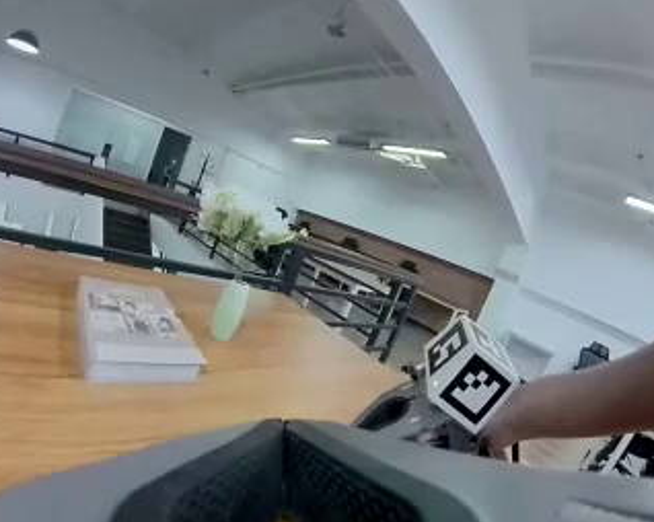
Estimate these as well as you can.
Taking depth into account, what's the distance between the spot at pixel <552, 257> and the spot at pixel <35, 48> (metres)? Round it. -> 8.4 meters
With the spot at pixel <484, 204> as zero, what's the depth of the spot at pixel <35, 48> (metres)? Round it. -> -2.4 meters
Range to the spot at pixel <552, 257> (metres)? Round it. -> 4.5 meters
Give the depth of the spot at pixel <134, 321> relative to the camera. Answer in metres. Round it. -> 0.4 meters
